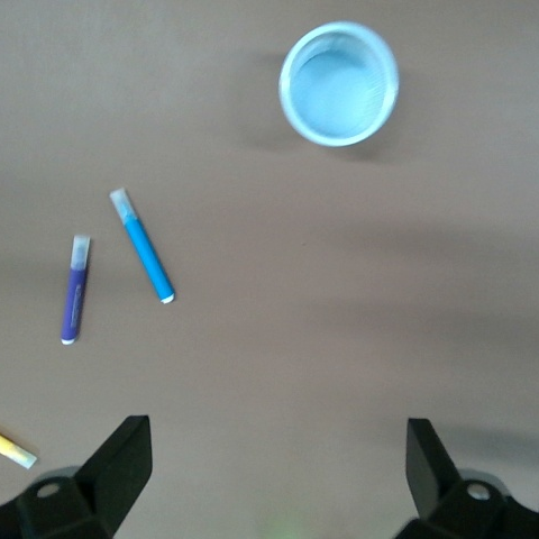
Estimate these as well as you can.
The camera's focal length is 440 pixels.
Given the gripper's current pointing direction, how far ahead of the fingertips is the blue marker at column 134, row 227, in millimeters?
About 311 mm.

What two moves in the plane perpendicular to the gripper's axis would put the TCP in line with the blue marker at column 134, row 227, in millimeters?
It's 177 mm to the left and 71 mm up in the gripper's frame.

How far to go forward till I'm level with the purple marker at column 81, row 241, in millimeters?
Something like 318 mm.

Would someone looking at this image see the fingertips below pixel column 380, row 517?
No.

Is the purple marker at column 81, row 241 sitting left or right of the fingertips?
Left, judging by the image.

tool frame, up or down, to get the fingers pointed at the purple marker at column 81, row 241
Go up.

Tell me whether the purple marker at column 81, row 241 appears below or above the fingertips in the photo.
The purple marker at column 81, row 241 appears above the fingertips in the photo.

